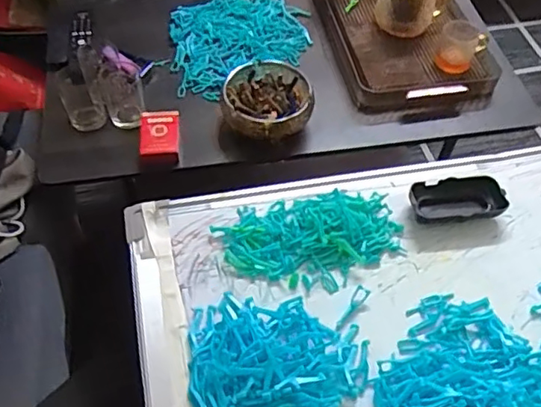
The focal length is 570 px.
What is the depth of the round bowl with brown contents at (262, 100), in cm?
88.8
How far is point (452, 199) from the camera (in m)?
0.646
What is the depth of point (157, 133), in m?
0.862
